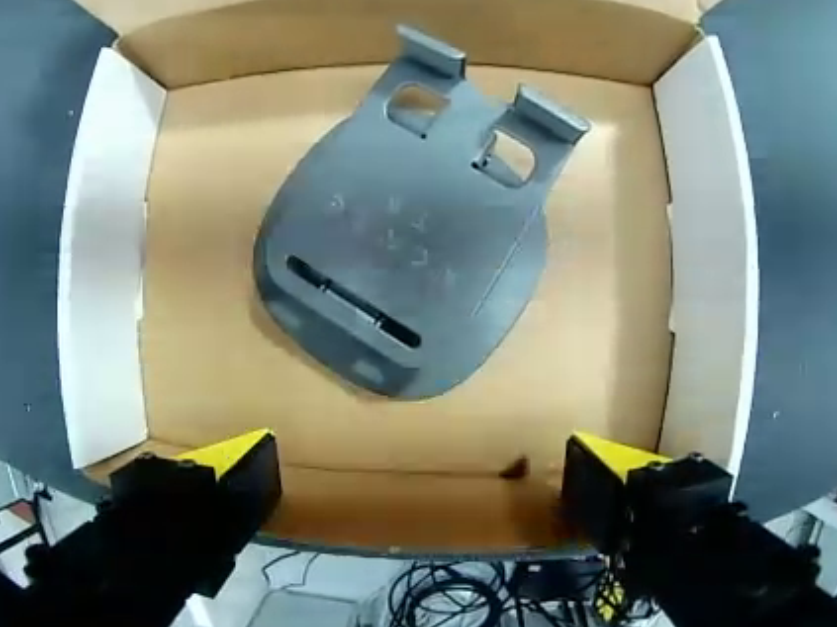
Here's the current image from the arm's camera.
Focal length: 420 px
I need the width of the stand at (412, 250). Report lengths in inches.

Looks like 2.9 in.

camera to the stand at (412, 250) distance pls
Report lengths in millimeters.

105 mm or so.

